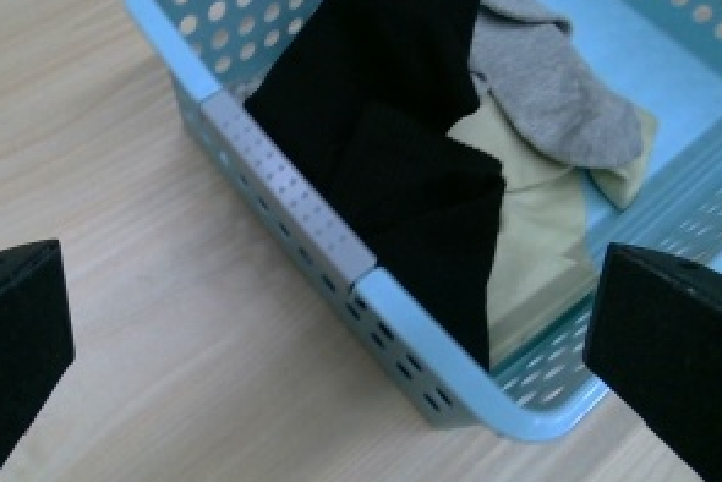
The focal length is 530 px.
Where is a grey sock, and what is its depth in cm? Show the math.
Location: (573, 118)
Opposite edges: (504, 113), (571, 49)
Size in the image = sqrt((571 - 504)^2 + (113 - 49)^2) = 93 px
Real size ≈ 4.9 cm
Depth = focal length * real size / size in the image = 530 * 4.9 / 93 = 27.9 cm
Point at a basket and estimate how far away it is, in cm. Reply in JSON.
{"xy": [693, 33], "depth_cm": 30.1}
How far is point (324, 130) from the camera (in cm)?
22.6
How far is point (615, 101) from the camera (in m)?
0.25
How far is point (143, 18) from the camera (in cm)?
18.9
